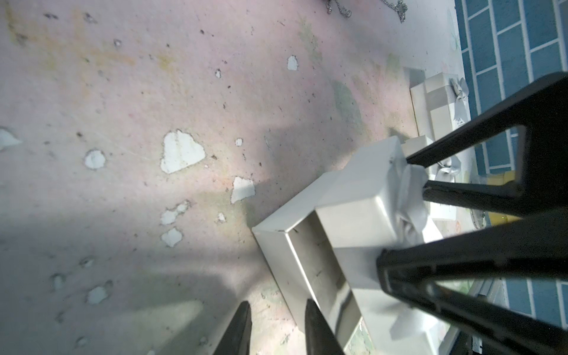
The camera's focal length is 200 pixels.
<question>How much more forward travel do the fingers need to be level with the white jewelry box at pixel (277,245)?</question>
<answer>Roughly 0.014m.</answer>
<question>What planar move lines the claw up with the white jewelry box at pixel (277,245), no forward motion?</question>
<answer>Move 0.000m to the left and 0.021m up to align with the white jewelry box at pixel (277,245).</answer>
